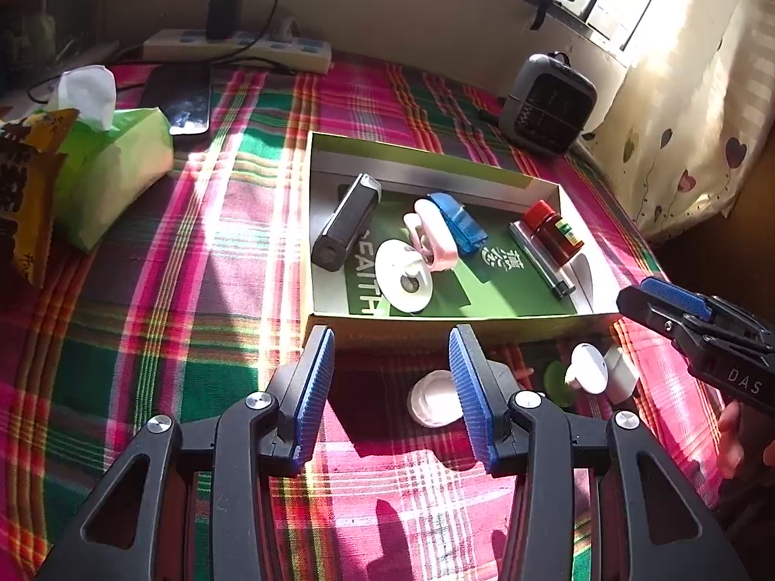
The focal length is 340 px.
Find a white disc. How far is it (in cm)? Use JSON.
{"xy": [405, 276], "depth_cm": 18.9}
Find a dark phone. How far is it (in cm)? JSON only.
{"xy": [185, 101], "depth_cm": 25.6}
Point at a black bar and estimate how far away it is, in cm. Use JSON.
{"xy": [347, 221], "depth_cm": 19.3}
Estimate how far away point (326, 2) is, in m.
0.412
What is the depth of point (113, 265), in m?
0.151
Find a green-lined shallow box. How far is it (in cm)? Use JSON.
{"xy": [435, 165], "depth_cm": 27.0}
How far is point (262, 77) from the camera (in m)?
0.342
